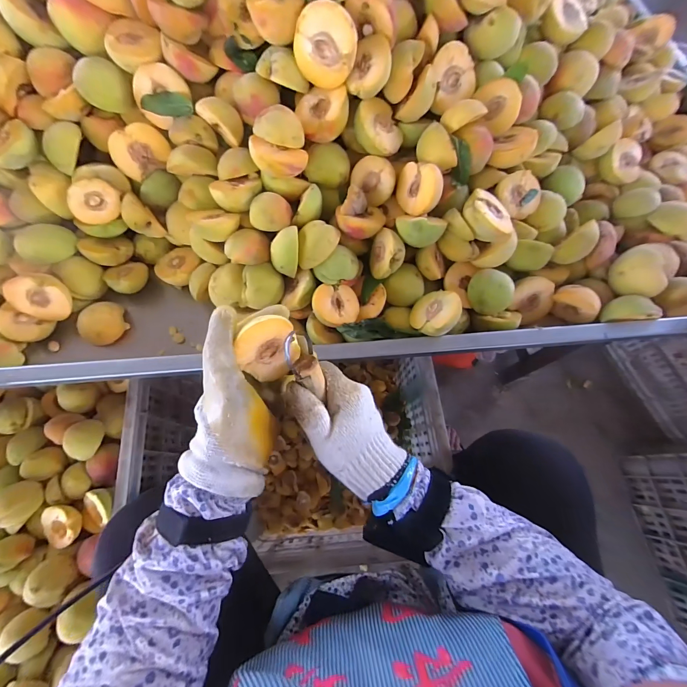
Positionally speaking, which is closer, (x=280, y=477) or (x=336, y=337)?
(x=336, y=337)

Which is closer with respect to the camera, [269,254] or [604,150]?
[269,254]

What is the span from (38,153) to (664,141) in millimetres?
929

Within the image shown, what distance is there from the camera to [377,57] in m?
0.352

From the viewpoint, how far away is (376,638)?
242mm

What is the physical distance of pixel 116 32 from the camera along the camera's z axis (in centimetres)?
36.7

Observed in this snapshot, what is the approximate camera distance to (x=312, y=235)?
1.236 ft

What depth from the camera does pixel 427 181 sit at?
1.234 ft

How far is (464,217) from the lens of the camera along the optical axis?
38.4cm

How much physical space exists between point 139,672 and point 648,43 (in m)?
1.075

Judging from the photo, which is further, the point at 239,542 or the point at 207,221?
the point at 207,221

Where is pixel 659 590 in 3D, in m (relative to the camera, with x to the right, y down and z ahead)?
(0.723, 0.566, 0.740)

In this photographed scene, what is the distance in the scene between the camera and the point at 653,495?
0.705m

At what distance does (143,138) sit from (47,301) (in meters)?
0.239

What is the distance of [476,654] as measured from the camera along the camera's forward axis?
0.214 metres

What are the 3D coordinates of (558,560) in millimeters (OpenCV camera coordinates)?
(175, 177, 263)

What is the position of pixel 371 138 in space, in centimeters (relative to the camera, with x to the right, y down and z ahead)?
(3.4, -24.3, 38.4)

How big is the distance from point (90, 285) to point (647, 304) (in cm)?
72.3

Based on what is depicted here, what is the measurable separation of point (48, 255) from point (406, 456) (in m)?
0.511

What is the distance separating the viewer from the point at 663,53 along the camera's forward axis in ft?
1.981

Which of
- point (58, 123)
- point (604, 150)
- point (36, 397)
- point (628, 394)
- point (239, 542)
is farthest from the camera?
point (628, 394)

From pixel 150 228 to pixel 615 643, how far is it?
2.007 ft

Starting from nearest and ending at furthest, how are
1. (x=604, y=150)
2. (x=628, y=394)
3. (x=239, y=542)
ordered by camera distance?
(x=239, y=542) < (x=604, y=150) < (x=628, y=394)
